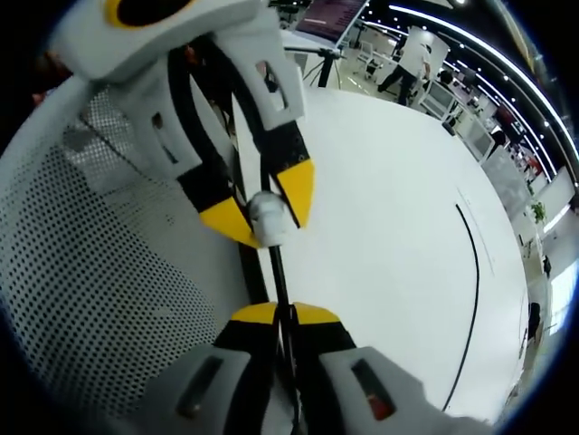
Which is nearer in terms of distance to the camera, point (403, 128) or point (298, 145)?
point (298, 145)

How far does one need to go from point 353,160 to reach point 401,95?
3.792 metres

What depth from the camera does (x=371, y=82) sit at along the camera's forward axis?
3255 mm

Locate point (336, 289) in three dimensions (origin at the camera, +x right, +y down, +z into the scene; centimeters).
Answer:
(5.5, 8.1, 20.7)

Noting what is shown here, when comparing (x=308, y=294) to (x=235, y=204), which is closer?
(x=235, y=204)

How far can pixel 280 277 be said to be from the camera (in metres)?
0.110

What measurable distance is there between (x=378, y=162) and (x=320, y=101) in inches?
9.56

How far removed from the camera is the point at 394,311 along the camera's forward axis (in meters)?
0.202

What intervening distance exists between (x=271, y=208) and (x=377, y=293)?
19.3 centimetres

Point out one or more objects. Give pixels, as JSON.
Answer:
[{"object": "cable gland", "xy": [269, 210]}]

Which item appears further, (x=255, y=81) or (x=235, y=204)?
(x=235, y=204)

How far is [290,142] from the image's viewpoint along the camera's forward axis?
0.280 feet

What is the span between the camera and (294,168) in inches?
3.65

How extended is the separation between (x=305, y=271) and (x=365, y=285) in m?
0.079

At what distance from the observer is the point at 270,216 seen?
0.099 meters

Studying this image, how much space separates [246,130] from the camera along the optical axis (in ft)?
1.053

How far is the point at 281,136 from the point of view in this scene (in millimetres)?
82

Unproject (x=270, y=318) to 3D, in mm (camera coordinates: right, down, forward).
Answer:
(-9, 46, 81)
